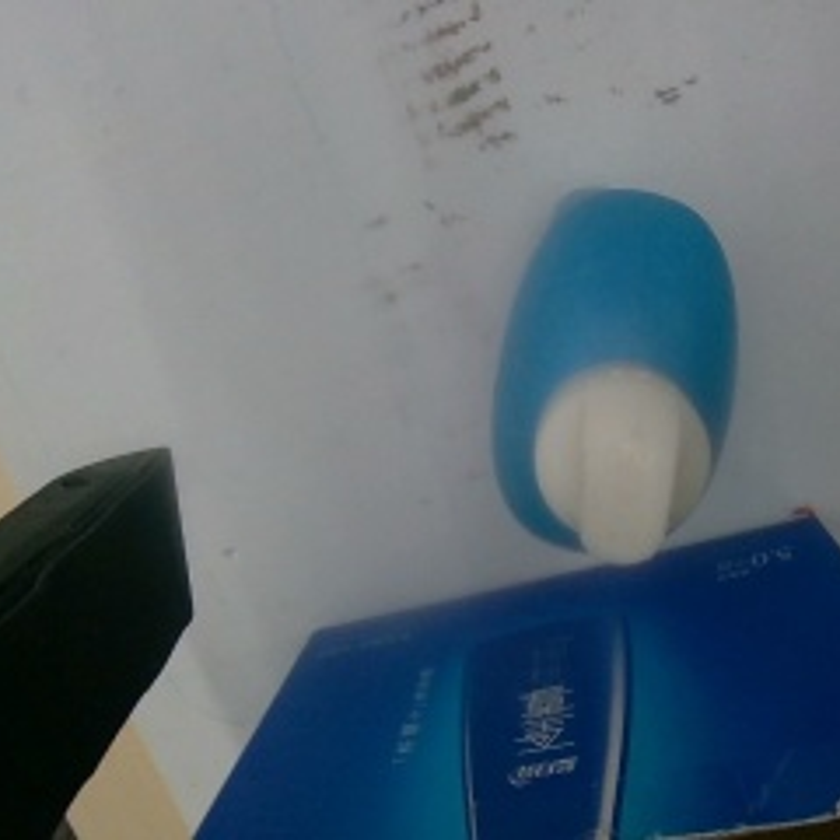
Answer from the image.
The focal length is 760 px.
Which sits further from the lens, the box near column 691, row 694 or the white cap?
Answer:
The box
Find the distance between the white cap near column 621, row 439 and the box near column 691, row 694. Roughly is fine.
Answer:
0.15 m
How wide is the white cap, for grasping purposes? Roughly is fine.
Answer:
0.03 m
